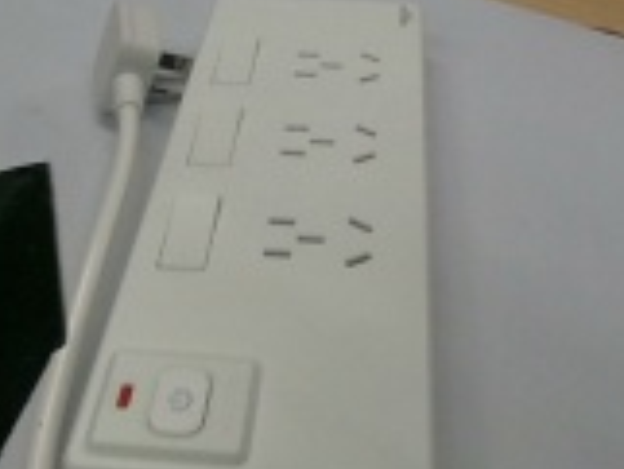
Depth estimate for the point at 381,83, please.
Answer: 299 mm.
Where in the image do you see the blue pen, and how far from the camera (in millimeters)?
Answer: Blue pen not visible.
